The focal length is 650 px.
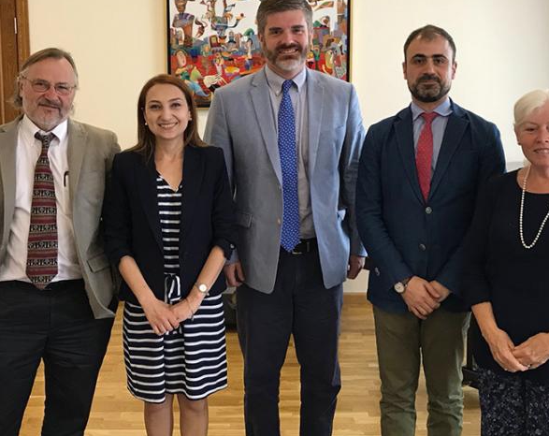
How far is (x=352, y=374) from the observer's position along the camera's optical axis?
3.72 m

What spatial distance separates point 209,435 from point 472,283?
1.54 m

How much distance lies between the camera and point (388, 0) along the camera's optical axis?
4.58 metres

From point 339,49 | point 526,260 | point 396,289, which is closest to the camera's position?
point 526,260

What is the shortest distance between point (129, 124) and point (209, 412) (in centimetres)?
230

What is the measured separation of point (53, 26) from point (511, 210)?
12.0 ft

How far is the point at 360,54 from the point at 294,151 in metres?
2.57

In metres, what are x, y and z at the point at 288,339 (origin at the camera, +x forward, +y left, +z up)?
(2.43, -0.05, -0.44)

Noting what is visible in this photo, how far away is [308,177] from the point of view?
231 cm

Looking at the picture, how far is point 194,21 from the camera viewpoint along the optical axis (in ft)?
14.8

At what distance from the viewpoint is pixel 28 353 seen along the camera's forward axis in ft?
6.78

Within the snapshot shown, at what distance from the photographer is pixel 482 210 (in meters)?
2.02

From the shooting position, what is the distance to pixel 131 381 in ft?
7.13

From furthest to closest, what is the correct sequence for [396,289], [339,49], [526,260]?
[339,49] → [396,289] → [526,260]

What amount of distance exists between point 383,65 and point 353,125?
242cm

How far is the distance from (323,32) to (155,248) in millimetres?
2958

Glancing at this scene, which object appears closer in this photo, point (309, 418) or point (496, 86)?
point (309, 418)

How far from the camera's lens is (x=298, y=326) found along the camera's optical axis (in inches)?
95.1

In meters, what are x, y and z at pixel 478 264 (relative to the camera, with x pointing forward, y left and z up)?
(2.03, -0.61, -0.14)

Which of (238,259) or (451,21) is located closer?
(238,259)

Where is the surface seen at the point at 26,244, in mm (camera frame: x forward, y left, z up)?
(2012, 777, -84)

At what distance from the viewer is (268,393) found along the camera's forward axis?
7.99ft
